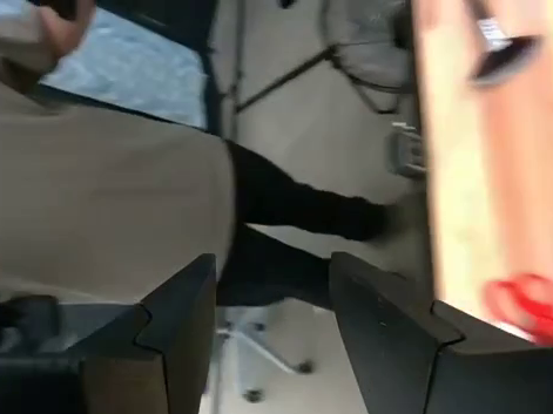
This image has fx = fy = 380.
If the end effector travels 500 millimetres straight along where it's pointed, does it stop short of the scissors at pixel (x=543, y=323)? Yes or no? no
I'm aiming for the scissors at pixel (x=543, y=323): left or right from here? right
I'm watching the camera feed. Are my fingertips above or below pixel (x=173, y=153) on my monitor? below
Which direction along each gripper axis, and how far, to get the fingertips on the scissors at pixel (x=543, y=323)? right 269 millimetres; down 170 millimetres; forward 198 millimetres
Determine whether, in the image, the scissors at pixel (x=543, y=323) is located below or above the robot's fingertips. below
